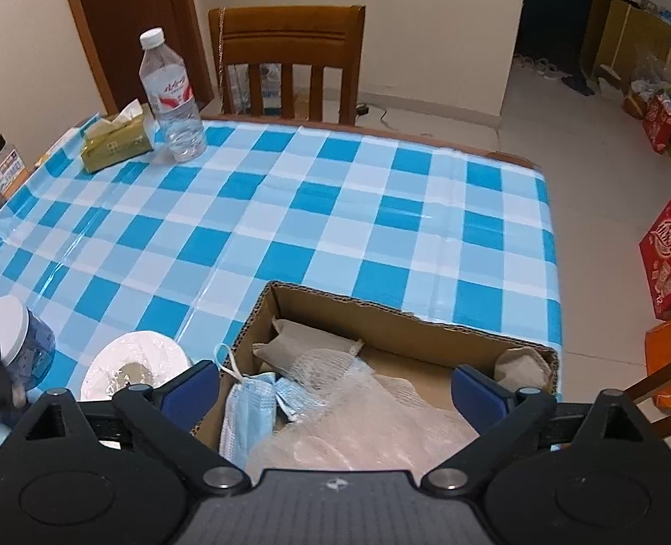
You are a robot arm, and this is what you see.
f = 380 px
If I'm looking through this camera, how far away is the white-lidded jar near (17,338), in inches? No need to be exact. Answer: 12 in
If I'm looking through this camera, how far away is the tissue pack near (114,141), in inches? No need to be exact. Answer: 21 in
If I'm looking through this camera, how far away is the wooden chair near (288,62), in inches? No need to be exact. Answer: 31 in
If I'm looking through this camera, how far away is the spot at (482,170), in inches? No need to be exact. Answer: 20 in
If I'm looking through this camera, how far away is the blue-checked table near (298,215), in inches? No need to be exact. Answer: 18 in
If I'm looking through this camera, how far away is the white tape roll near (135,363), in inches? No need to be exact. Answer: 10 in
